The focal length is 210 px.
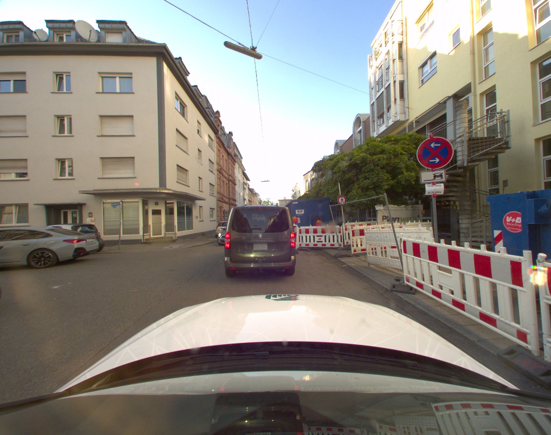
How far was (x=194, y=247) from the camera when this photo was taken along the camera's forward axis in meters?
12.2

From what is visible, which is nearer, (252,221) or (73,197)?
(252,221)

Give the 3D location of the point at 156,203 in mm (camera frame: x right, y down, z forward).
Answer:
(-8722, -914, 14615)

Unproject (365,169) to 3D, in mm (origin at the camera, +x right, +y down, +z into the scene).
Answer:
(3704, -1985, 8852)

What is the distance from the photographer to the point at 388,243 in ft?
17.7

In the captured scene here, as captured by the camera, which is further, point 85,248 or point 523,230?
point 85,248

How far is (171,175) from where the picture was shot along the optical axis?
1450cm

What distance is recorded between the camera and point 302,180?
214ft

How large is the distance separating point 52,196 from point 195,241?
912 centimetres

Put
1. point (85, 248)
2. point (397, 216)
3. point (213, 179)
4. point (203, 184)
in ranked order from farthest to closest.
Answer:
point (213, 179), point (203, 184), point (397, 216), point (85, 248)

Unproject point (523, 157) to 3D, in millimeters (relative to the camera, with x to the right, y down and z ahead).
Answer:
(9444, -2246, 7966)

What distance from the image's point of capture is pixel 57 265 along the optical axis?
7271 millimetres

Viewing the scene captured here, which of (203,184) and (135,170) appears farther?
(203,184)

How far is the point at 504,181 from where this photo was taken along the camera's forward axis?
8.65 metres

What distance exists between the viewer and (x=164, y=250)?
11342 mm

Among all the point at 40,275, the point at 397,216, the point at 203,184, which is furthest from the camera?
the point at 203,184

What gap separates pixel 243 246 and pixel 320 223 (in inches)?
282

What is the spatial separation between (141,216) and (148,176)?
258cm

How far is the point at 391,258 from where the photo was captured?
5.27 m

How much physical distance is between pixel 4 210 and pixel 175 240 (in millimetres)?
10770

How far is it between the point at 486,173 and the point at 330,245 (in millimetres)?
7982

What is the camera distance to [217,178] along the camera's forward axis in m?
26.4

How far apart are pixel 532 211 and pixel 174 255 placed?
10.4 m
